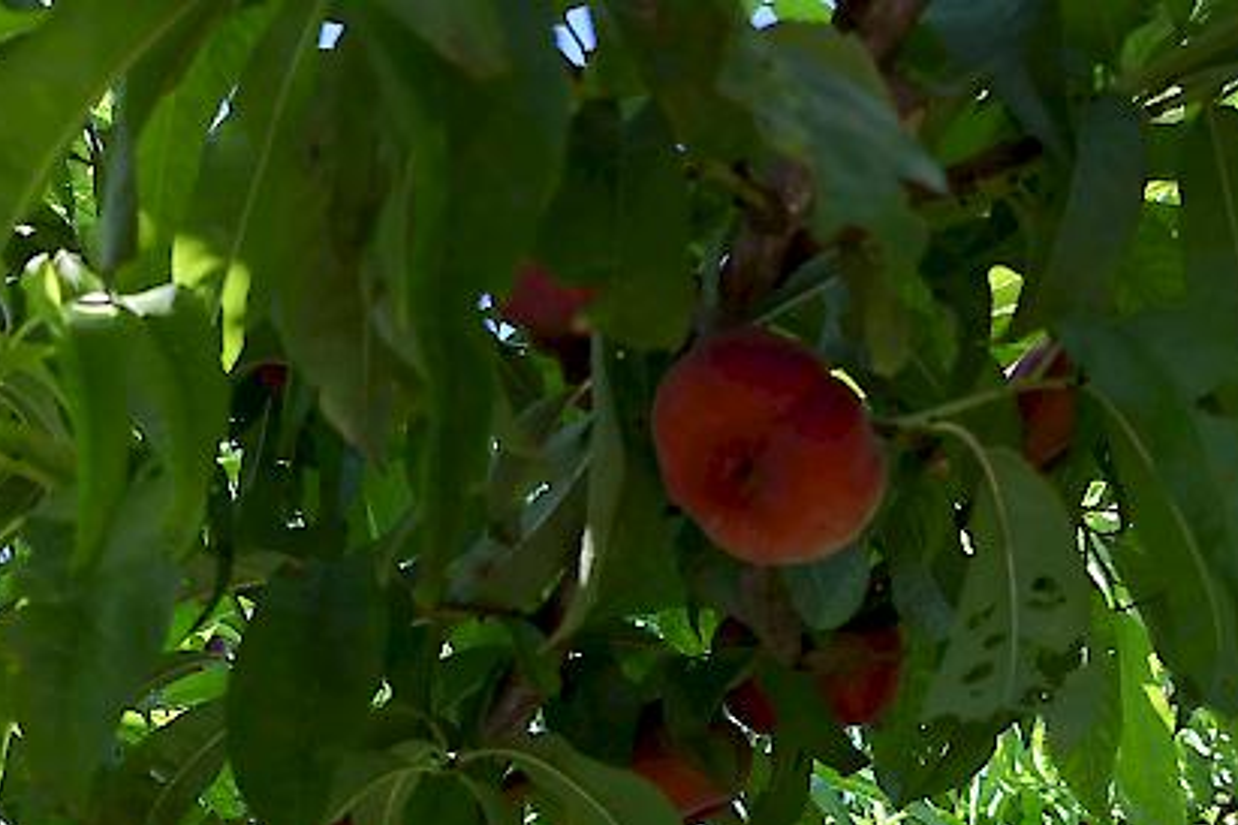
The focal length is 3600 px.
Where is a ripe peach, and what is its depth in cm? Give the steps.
Location: (766, 450)
Endpoints: (685, 356), (850, 543)
Apparent size = sqrt((850 - 685)^2 + (543 - 356)^2) = 249 px
Real size: about 6.6 cm
Distance = focal length * real size / apparent size = 3600 * 6.6 / 249 = 95.4 cm
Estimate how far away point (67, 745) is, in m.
0.855
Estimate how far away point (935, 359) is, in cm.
106.7
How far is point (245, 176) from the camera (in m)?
0.875
